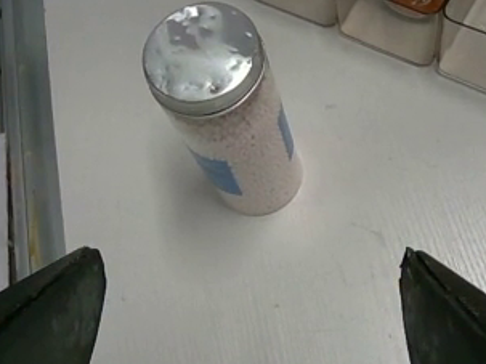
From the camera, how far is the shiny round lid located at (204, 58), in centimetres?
about 29.4 cm

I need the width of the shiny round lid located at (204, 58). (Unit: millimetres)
about 57 mm

